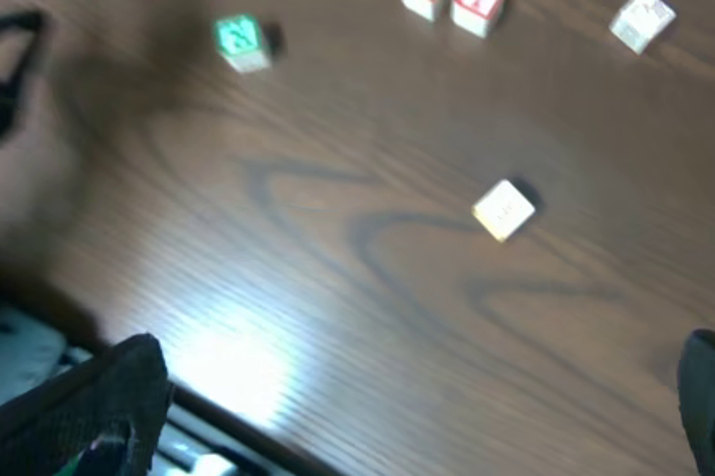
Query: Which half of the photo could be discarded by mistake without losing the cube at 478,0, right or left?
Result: left
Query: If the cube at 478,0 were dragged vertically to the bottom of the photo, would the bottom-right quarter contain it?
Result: yes
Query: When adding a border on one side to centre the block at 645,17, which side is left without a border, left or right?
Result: left
